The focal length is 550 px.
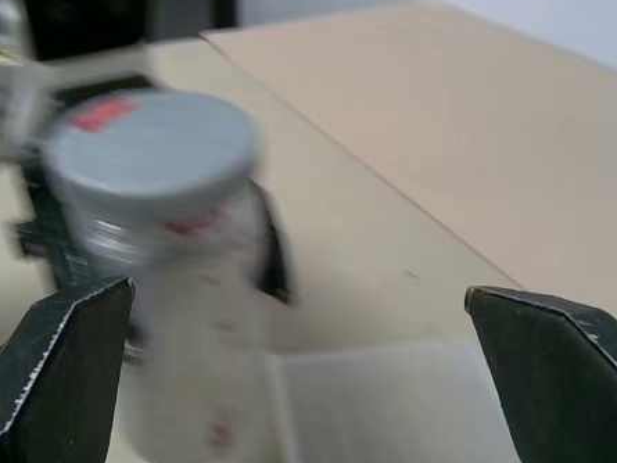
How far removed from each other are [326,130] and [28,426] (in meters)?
0.50

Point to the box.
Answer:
[388, 430]

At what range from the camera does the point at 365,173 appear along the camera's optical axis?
484 millimetres

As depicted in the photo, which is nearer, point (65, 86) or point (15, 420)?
point (15, 420)

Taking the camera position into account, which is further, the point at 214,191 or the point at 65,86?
the point at 65,86

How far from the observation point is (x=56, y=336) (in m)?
0.07

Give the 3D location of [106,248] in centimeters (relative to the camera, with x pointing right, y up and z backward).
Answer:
(-4.6, -0.4, -12.1)

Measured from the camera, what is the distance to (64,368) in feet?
0.22

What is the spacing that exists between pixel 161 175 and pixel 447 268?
31.0 centimetres

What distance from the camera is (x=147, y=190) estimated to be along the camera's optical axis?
111mm

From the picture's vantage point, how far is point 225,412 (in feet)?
0.55

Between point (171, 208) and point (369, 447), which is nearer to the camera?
point (171, 208)

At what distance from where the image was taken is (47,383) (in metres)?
0.06

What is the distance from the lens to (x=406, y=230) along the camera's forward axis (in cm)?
42.6

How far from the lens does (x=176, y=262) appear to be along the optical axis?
12.5 cm

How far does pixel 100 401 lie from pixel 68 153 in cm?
6.4

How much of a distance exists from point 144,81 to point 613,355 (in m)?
0.17

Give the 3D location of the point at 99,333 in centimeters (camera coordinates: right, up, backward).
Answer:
(-3.2, -1.5, -8.0)
